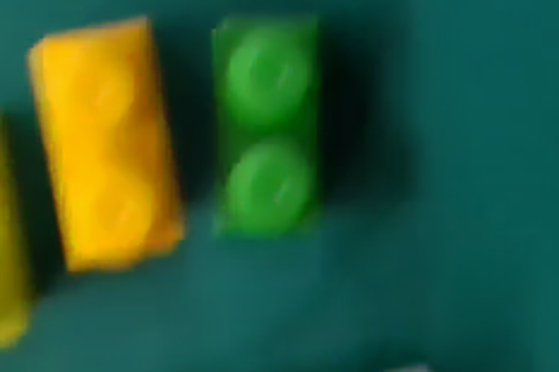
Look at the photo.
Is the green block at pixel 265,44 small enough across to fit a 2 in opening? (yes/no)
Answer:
Yes.
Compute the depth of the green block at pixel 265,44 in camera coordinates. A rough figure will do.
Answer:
Around 0.29 m.
